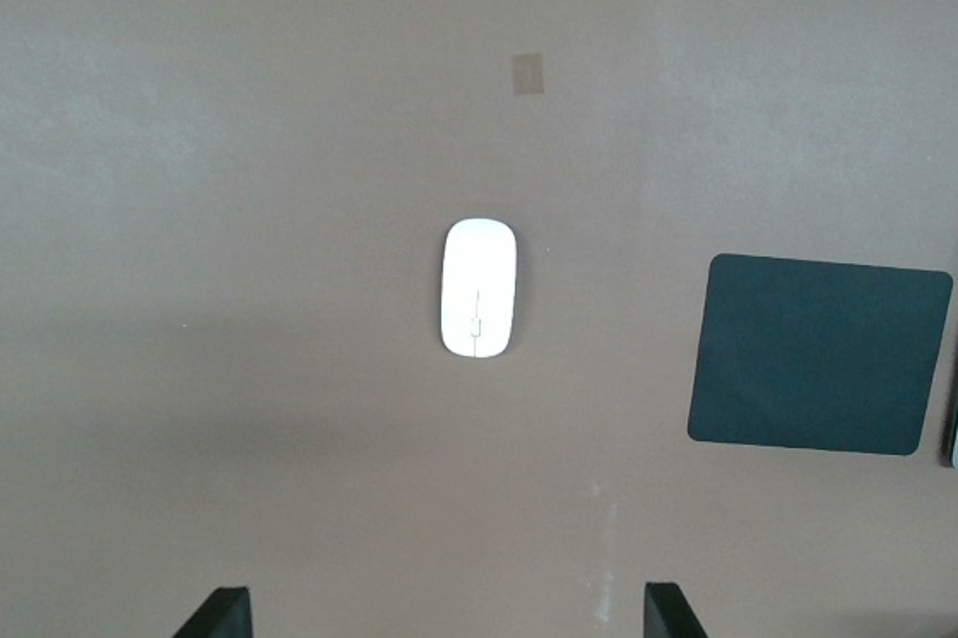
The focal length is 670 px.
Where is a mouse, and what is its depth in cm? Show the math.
Location: (481, 245)
Opposite edges: (479, 219), (479, 356)
Apparent size = 356 - 219 = 137 px
Actual size ≈ 11.1 cm
Distance from the camera = focal length * actual size / apparent size = 670 * 11.1 / 137 = 54.3 cm
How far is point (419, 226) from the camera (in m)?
0.54
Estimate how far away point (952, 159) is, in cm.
53.1
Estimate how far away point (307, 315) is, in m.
0.55
